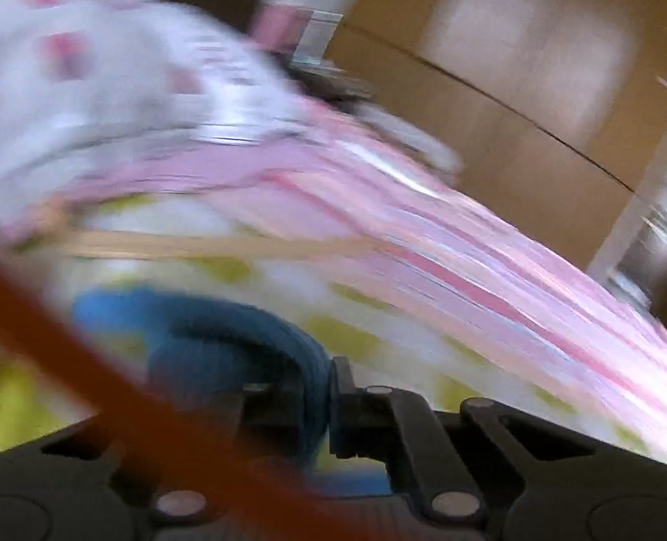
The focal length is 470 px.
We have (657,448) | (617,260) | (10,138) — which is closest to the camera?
(10,138)

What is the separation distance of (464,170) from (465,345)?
5.777ft

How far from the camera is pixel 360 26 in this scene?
6.399 ft

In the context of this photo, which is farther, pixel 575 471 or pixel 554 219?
pixel 554 219

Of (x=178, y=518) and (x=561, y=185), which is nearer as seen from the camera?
(x=178, y=518)

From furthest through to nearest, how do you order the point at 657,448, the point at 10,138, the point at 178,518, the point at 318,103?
1. the point at 318,103
2. the point at 657,448
3. the point at 10,138
4. the point at 178,518

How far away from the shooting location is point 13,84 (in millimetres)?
227

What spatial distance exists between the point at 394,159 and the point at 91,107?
85.0cm

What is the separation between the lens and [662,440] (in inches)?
17.69

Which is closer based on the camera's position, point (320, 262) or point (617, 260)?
point (320, 262)

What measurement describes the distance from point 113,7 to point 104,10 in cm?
3.0

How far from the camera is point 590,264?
204.4 centimetres

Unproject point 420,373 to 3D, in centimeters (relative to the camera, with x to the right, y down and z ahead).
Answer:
(6.6, 7.8, 34.5)

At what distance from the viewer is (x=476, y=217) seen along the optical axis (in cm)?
96.7

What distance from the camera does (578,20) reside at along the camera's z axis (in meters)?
1.665

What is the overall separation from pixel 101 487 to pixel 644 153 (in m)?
2.345

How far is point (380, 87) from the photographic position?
2.025m

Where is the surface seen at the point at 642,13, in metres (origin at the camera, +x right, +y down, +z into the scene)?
(1.429, -1.158, 1.552)

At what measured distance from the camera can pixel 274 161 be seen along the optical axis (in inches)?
23.80

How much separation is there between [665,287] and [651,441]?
3857 millimetres

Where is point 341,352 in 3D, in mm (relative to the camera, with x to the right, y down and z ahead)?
(6, 57, 322)

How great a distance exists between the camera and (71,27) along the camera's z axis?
26.6 cm

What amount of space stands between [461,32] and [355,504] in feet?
7.091
